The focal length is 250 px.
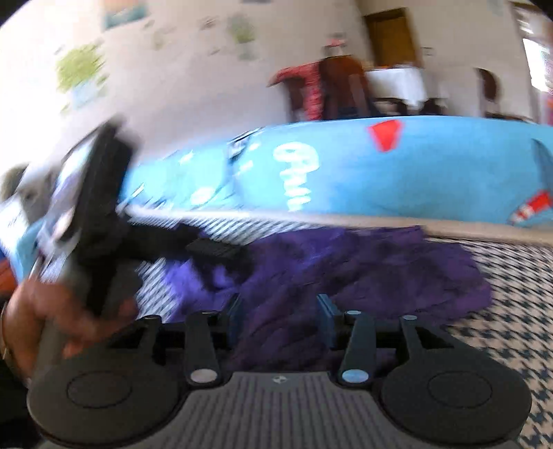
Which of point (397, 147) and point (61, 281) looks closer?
point (61, 281)

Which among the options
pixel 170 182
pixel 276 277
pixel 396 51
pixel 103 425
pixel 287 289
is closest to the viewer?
pixel 103 425

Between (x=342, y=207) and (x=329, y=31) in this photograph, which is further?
(x=329, y=31)

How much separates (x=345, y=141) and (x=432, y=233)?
21.1 centimetres

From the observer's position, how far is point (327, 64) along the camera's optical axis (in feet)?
4.05

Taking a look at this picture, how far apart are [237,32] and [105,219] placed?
6.855 ft

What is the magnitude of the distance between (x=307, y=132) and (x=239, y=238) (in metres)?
0.24

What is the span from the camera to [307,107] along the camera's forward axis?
1.48 meters

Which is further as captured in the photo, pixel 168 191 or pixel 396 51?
pixel 396 51

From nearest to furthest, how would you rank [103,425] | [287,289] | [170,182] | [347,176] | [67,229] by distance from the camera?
1. [103,425]
2. [67,229]
3. [287,289]
4. [347,176]
5. [170,182]

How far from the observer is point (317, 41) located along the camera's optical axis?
1955mm

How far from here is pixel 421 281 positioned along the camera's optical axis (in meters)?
0.24

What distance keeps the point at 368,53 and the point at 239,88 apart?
2.10 meters

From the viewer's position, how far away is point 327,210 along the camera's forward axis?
468 millimetres

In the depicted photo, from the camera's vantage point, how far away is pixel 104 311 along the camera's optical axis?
0.15 metres

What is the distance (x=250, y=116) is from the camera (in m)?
1.77

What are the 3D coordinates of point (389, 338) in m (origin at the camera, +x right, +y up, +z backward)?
(0.039, -0.035, -0.080)

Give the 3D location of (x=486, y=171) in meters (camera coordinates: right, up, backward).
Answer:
(0.312, 0.103, -0.282)

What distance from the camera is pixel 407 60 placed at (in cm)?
283.0

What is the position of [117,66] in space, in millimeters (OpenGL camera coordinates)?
(-990, 1066, -1080)

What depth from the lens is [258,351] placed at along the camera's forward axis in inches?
9.29

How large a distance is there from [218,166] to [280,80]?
1300mm

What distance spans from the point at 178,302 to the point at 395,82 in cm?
185.4
